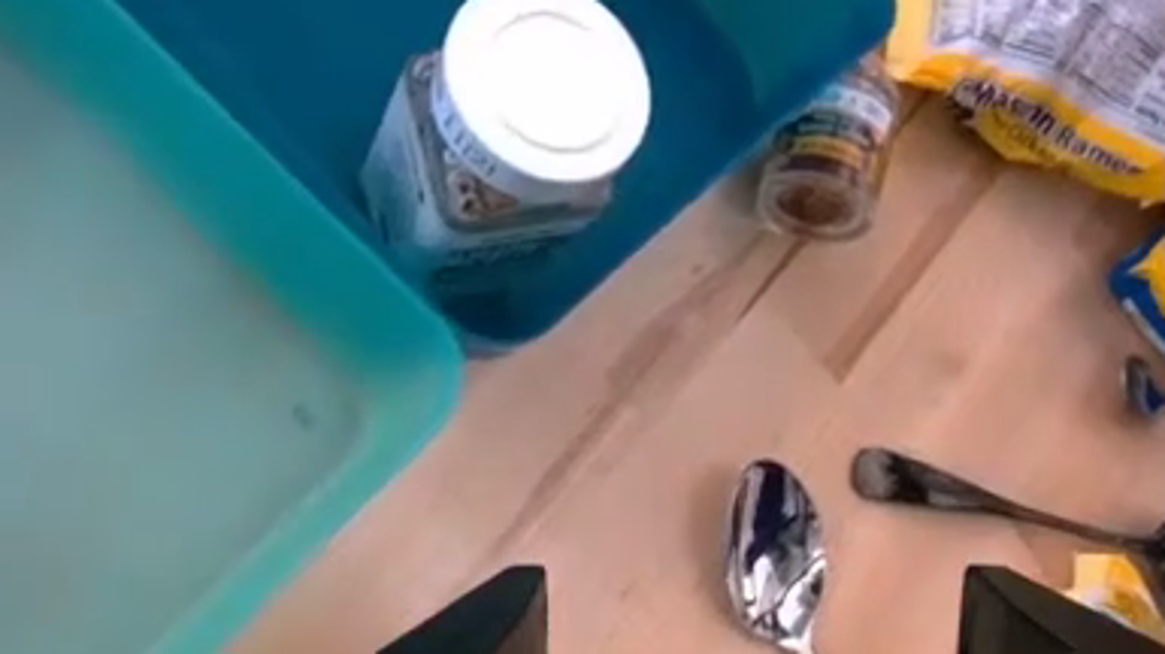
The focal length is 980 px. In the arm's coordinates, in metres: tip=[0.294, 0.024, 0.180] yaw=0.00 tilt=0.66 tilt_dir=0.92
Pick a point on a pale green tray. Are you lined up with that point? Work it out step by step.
Pale green tray: pixel (1, 485)
Going straight down, the gripper lands at: (424, 598)
Offset right in the image ≈ -0.106 m
Offset up in the image ≈ 0.027 m
Image right, in the arm's axes = (cos(yaw), sin(yaw)) = (cos(0.00), sin(0.00)) = (1.000, 0.000)
Image up, in the arm's axes = (-sin(yaw), cos(yaw)) = (0.000, 1.000)
Move = offset right × image right + offset up × image up = -0.106 × (1.000, 0.000) + 0.027 × (0.000, 1.000) = (-0.106, 0.027) m
Goal = tip + move = (0.294, 0.024) + (-0.106, 0.027) = (0.188, 0.051) m
Distance to move = √((-0.106)² + 0.027²) = 0.109 m
Lined up (within 0.02 m)? 0.109 ≥ 0.02, so no
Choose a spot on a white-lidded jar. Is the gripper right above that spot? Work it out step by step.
White-lidded jar: pixel (506, 137)
Going straight down, the gripper lands at: (424, 598)
Offset right in the image ≈ -0.008 m (measured in the arm's xy plane; from this camera angle, the point appears right of the landing spot)
Offset up in the image ≈ 0.091 m
Image right, in the arm's axes = (cos(yaw), sin(yaw)) = (cos(0.00), sin(0.00)) = (1.000, 0.000)
Image up, in the arm's axes = (-sin(yaw), cos(yaw)) = (0.000, 1.000)
Move = offset right × image right + offset up × image up = -0.008 × (1.000, 0.000) + 0.091 × (0.000, 1.000) = (-0.008, 0.091) m
Goal = tip + move = (0.294, 0.024) + (-0.008, 0.091) = (0.286, 0.115) m
Distance to move = √((-0.008)² + 0.091²) = 0.091 m
Lined up (within 0.02 m)? 0.091 ≥ 0.02, so no
